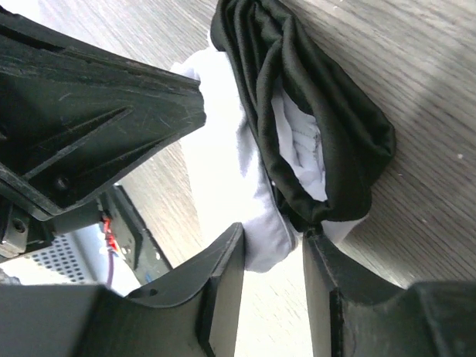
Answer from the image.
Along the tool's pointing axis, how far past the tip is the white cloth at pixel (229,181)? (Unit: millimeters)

I'd say 13 millimeters.

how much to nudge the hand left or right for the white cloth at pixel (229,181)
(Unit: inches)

0.7 inches to the left.

